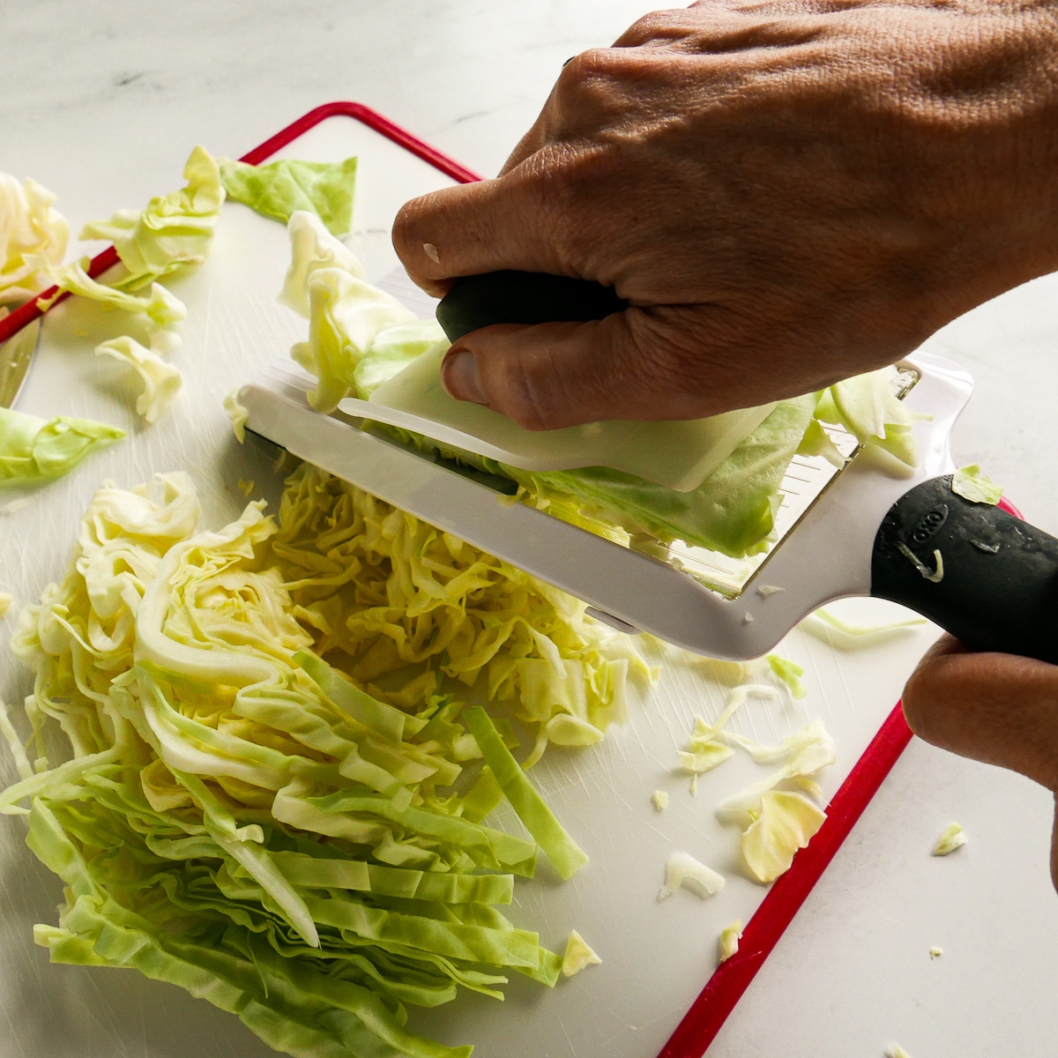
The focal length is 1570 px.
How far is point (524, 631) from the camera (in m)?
0.50
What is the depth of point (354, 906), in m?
0.45
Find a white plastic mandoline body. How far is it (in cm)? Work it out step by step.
Pixel: (614, 567)
Edge pixels: (249, 424), (868, 551)
Span in the image = √((868 - 249)² + (551 - 424)²) = 632 px
Real span ≈ 18.0 cm
Distance = focal length · real span / span in the image = 1570 · 18.0 / 632 = 44.7 cm
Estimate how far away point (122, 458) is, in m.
0.55
